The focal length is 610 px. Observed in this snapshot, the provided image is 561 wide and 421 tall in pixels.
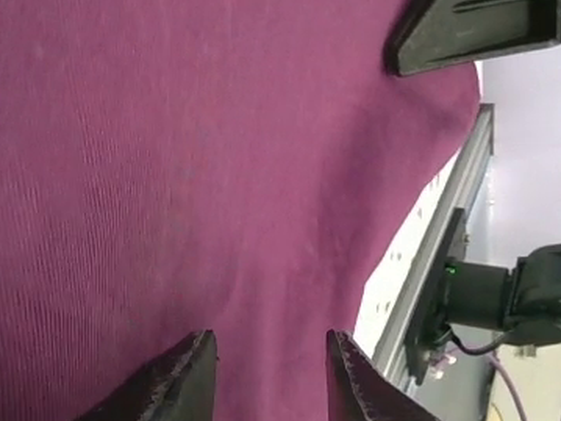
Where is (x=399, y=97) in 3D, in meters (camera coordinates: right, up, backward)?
(0.053, 0.050, -0.273)

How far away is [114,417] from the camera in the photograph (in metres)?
0.091

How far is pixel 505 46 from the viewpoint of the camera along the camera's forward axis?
279 mm

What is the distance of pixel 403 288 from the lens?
0.513m

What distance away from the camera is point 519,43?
0.280 m

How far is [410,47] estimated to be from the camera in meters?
0.265

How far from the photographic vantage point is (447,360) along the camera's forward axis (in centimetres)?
65.3

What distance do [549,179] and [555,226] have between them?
79 millimetres

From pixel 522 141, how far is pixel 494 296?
30.8 centimetres

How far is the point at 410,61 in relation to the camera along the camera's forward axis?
26.7 centimetres

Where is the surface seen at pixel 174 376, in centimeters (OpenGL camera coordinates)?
(-1.9, -3.0, -11.0)

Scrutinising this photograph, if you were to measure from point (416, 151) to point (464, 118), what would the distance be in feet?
0.193

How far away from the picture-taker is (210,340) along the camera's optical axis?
0.449ft

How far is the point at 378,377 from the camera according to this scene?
0.353ft

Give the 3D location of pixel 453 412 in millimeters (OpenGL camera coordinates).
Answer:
(229, -266, -783)

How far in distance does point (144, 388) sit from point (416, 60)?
208mm

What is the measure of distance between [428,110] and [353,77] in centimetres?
6.5
